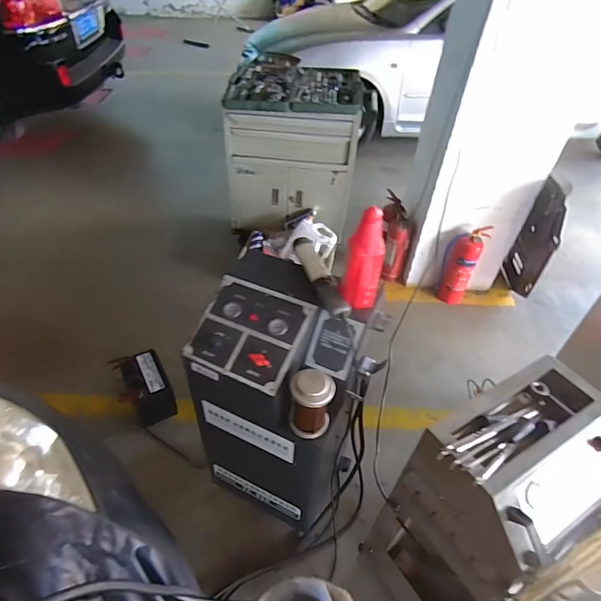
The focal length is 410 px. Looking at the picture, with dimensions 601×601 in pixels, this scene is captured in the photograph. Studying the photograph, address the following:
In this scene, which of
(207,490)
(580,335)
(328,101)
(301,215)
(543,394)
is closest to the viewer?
(543,394)

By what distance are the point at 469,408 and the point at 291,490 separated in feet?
2.55

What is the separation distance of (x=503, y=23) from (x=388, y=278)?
132.7cm

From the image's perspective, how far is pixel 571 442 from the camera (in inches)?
34.40

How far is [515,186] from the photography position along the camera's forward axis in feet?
7.43

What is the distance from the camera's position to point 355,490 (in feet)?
5.31

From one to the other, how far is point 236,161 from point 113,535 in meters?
2.22

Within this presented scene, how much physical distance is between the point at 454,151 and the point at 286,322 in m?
1.50

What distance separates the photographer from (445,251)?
2.46 metres

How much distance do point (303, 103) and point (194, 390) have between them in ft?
5.56

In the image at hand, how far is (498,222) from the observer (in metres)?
2.46

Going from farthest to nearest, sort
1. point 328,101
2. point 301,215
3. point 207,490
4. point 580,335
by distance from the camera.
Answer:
point 301,215 > point 328,101 > point 207,490 > point 580,335

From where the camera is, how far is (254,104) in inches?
90.72

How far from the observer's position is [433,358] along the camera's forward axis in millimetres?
2252

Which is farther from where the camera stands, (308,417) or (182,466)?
(182,466)

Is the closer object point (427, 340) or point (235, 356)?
point (235, 356)

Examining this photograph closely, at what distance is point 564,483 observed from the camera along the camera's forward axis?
84.4 centimetres

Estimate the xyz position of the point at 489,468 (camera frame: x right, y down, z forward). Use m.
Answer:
(0.366, 0.328, 0.808)

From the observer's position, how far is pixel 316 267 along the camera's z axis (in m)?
1.13

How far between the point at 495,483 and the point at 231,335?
2.172 feet

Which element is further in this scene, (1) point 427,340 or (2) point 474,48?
(1) point 427,340

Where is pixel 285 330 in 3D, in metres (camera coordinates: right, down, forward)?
(-0.040, 0.077, 1.050)

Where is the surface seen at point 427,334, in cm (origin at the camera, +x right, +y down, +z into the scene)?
(71.3, 19.6, 237.2)
